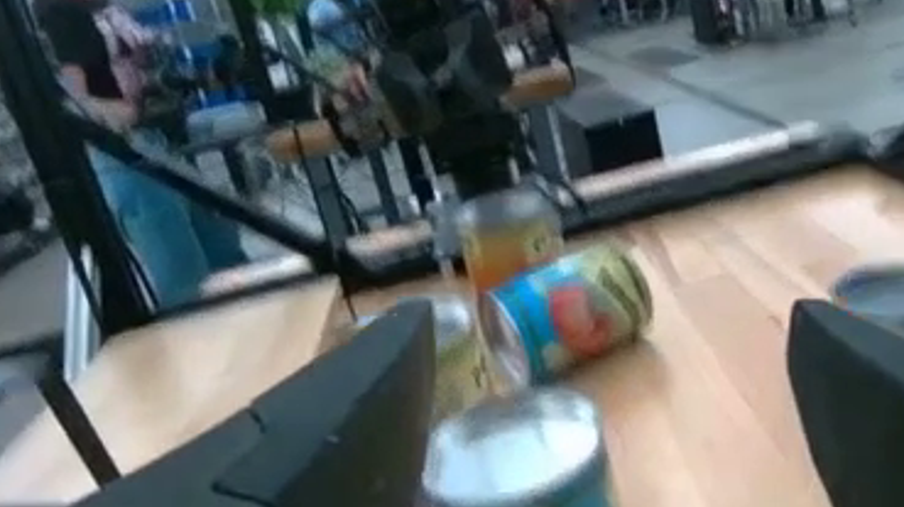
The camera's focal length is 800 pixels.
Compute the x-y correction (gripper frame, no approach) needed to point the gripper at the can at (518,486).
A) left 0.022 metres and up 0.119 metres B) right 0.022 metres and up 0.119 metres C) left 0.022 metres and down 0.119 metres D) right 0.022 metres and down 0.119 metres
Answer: C) left 0.022 metres and down 0.119 metres
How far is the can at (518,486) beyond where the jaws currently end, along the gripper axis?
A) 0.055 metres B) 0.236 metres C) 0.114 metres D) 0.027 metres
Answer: C) 0.114 metres
